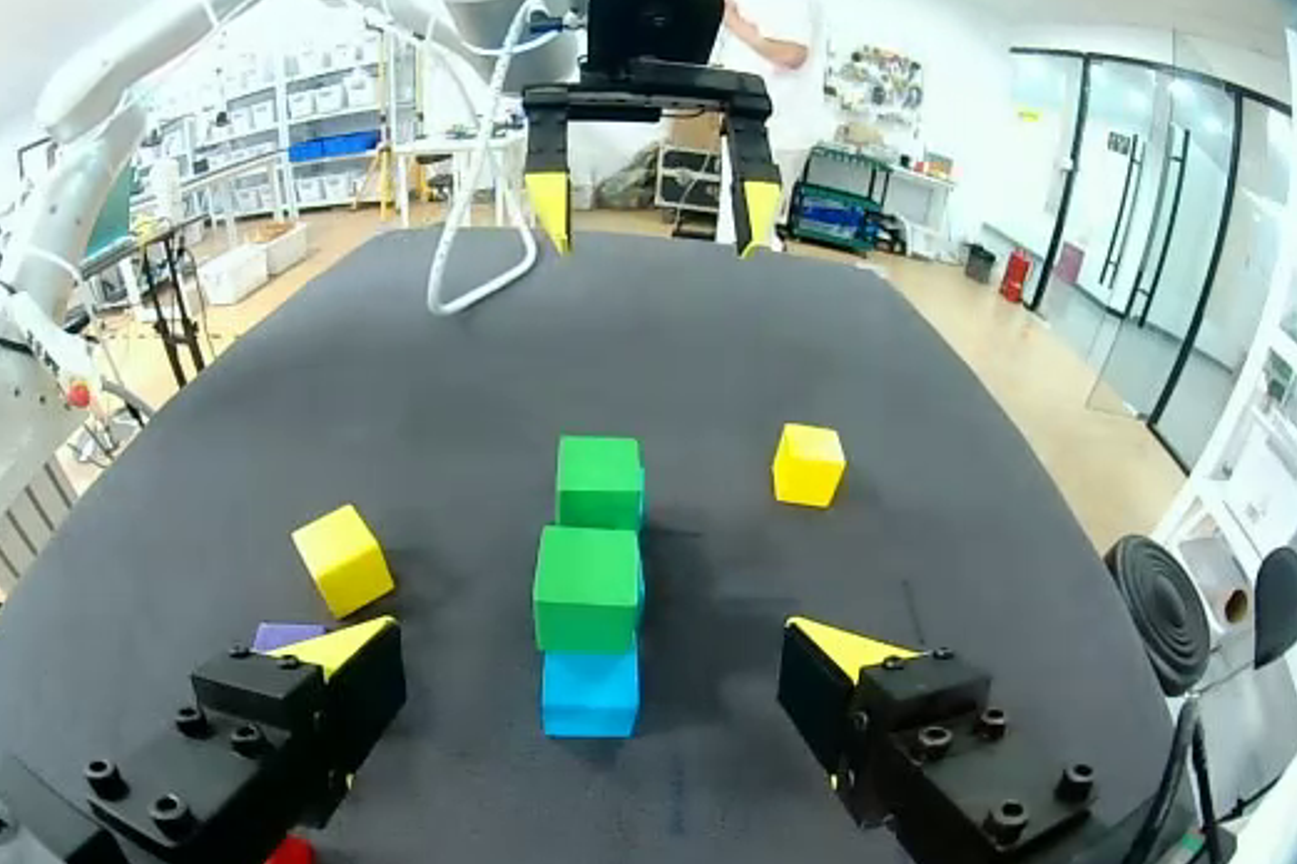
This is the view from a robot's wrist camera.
Prompt: The green cube at (586, 573) — how wide is it in reality (centimeters)? Format: JSON
Response: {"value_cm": 3}

Prompt: What is the depth value of the blue cube at (591, 690) (centimeters)? Format: JSON
Response: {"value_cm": 15}

Prompt: Estimate the camera's range to the yellow cube at (337, 546). Use centimeters. Format: JSON
Response: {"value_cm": 18}

